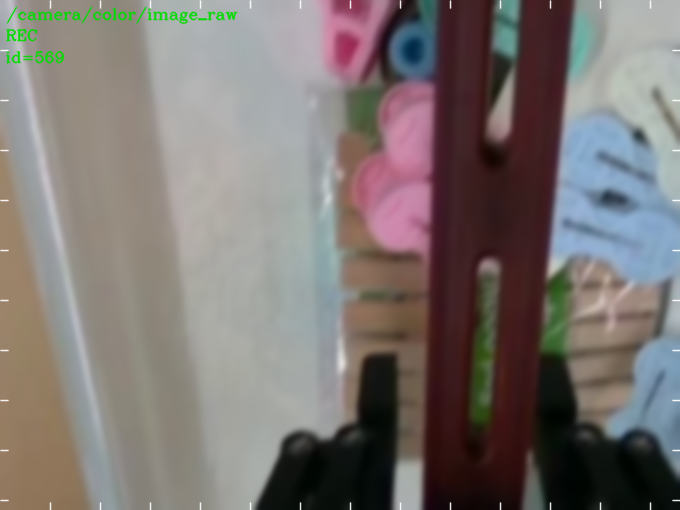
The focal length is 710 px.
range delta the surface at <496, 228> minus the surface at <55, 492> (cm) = -36
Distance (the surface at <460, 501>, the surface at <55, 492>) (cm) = 42
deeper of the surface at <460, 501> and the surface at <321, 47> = surface at <321, 47>
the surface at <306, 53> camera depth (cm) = 25
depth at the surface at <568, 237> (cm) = 23
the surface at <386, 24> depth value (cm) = 24
